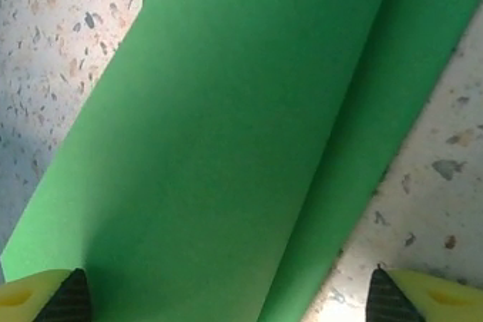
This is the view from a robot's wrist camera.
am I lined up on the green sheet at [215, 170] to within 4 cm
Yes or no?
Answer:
yes
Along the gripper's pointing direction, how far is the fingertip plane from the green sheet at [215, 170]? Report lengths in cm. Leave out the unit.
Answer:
0.6
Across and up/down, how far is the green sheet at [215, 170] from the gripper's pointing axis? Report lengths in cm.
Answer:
left: 0.2; up: 2.2
